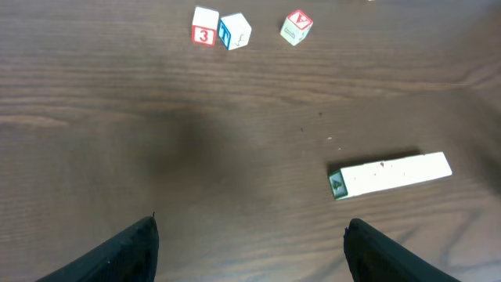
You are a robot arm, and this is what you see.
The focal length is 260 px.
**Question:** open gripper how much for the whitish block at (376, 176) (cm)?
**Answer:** ~3.1 centimeters.

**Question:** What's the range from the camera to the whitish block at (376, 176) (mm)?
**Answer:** ~282 millimeters.

